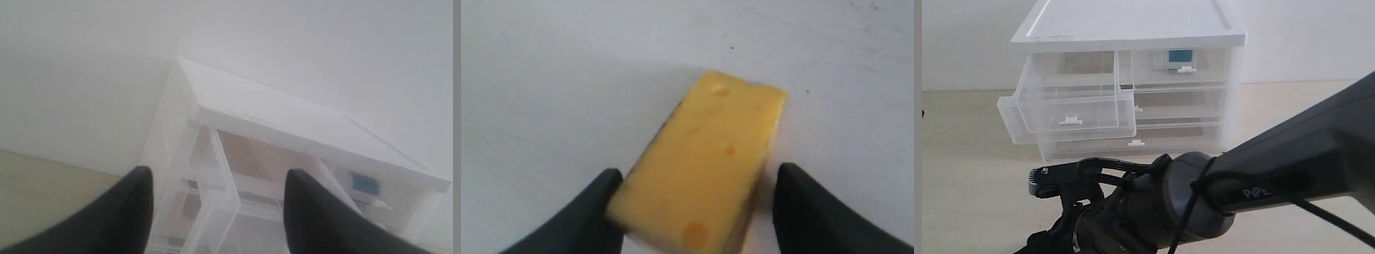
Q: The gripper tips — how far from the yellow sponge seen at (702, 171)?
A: Roughly 2.1 centimetres.
